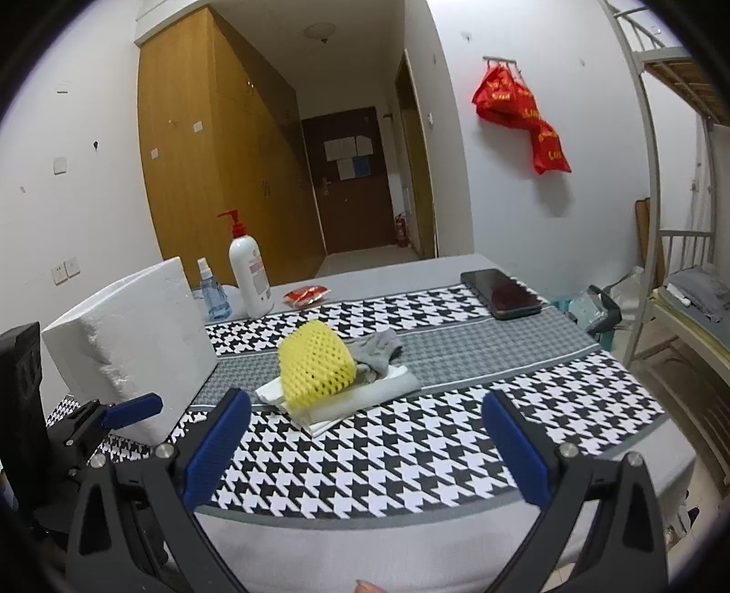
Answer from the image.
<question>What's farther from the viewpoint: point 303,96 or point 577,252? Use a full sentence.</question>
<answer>Measured from the camera, the farther of point 303,96 and point 577,252 is point 303,96.</answer>
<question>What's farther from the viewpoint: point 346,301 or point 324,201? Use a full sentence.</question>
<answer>Measured from the camera, the farther of point 346,301 and point 324,201 is point 324,201.</answer>
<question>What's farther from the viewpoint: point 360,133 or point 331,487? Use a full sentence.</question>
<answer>Measured from the camera, the farther of point 360,133 and point 331,487 is point 360,133.</answer>
